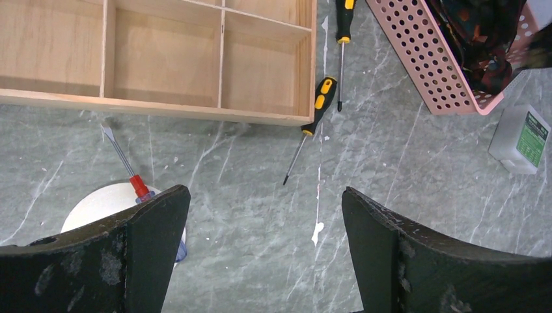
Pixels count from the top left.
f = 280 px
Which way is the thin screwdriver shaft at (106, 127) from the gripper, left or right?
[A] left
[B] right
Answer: A
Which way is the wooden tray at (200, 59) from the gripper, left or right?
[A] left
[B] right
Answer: A
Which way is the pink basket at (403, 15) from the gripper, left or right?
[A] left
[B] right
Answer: B
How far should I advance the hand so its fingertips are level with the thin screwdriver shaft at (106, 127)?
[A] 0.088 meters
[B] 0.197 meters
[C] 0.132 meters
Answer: C
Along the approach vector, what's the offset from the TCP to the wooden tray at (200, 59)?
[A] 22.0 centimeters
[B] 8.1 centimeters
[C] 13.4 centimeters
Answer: A
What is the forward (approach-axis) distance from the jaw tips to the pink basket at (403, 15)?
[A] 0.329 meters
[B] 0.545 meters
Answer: A
